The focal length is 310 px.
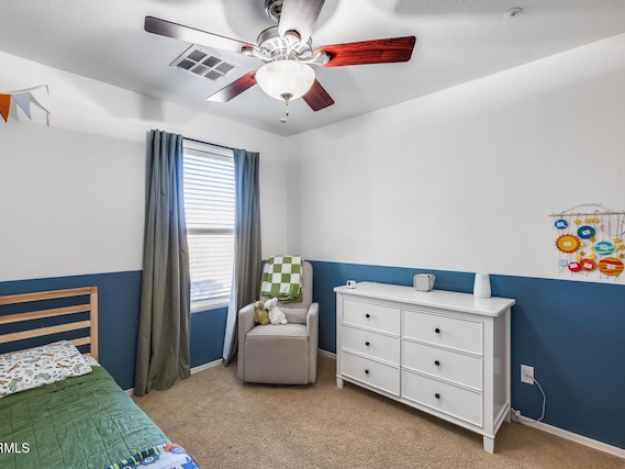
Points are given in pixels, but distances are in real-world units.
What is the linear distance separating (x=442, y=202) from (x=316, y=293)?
1676 millimetres

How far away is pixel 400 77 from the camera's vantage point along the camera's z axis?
94.2 inches

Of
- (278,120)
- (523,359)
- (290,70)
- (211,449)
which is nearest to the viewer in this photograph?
(290,70)

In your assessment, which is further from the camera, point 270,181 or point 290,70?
point 270,181

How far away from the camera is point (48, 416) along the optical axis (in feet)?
4.66

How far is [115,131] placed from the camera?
249 centimetres

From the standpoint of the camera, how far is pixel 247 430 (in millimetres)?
2126

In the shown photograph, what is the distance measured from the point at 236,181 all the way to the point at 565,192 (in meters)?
2.74

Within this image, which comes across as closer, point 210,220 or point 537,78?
point 537,78

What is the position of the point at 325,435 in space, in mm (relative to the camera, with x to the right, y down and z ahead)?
(84, 1329, 2082)

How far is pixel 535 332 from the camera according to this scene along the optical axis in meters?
2.23

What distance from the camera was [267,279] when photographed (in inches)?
130

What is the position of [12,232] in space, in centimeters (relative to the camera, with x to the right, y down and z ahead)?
(-200, -1, 203)

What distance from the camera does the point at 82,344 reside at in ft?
7.31

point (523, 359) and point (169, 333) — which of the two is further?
point (169, 333)

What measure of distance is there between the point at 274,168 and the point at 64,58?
6.88 ft

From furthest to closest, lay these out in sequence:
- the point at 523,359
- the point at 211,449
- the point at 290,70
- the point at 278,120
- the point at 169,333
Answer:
the point at 278,120, the point at 169,333, the point at 523,359, the point at 211,449, the point at 290,70

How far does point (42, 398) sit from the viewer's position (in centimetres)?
157

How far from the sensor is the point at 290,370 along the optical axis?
8.72 feet

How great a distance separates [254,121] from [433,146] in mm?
1812

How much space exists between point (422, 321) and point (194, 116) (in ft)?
8.82

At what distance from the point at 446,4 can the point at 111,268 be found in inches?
112

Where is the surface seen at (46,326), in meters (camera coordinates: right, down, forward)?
(-1.86, 0.65, 2.14)
